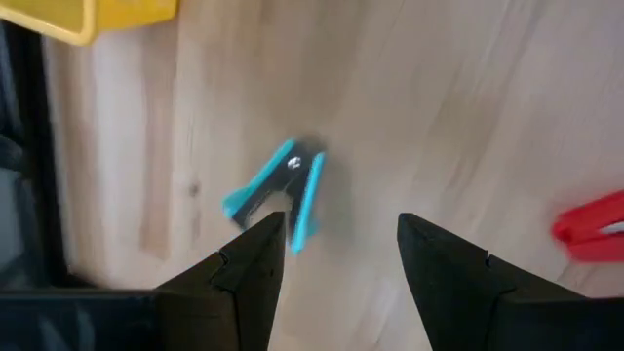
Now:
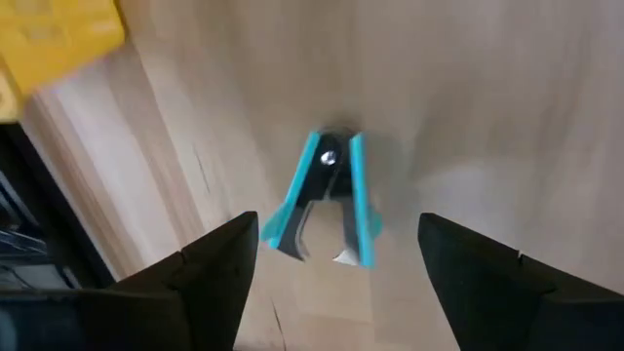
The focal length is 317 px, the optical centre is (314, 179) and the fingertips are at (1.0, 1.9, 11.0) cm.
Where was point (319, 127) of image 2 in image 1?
[295, 135]
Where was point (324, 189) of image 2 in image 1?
[283, 184]
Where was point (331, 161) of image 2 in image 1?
[297, 164]
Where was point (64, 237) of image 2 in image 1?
[37, 153]
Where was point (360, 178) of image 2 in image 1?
[312, 186]
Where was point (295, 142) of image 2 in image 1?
[273, 138]
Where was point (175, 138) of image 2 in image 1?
[179, 106]
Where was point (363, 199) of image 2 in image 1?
[309, 201]
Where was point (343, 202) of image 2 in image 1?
[293, 198]
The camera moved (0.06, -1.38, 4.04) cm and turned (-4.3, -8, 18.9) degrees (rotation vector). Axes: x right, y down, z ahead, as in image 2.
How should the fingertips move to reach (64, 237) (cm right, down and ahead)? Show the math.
In image 1: (37, 153)
Lens distortion: small
Corrected for the turn = (37, 153) rotated by (4.3, 8, -18.9) degrees = (109, 209)
Shift in x = 109 - 64 = 45 px
Pixels from centre = 109 - 314 = -205 px
Depth = (focal length × move right - pixels from centre × move ahead) / shift = (317 × 0.06 - (-205) × 4.04) / 45 = (19.02 - (-828.2)) / 45 = 847.22 / 45 = 18.8 cm
Right of the camera ≈ -15.0 cm
Down from the camera ≈ 3.5 cm
From the fingertips = (right, down, depth) - fingertips = (-15.0, 3.5, 18.8) - (1.0, 1.9, 11.0) = (-16.0, 1.6, 7.8) cm
Between the fingers? no
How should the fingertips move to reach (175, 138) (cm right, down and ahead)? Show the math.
In image 1: (179, 106)
Lens distortion: small
Corrected for the turn = (179, 106) rotated by (4.3, 8, -18.9) degrees = (207, 125)
Shift in x = 207 - 175 = 32 px
Pixels from centre = 207 - 314 = -107 px
Depth = (focal length × move right - pixels from centre × move ahead) / shift = (317 × 0.06 - (-107) × 4.04) / 32 = (19.02 - (-432.28)) / 32 = 451.3 / 32 = 14.1 cm
Right of the camera = (x - centre x) × depth / focal length = (175 - 314) × 14.1 / 317 = -6.2 cm
Down from the camera = (y - centre y) × depth / focal length = (138 - 179) × 14.1 / 317 = -1.8 cm
From the fingertips = (right, down, depth) - fingertips = (-6.2, -1.8, 14.1) - (1.0, 1.9, 11.0) = (-7.2, -3.7, 3.1) cm
Between the fingers? no
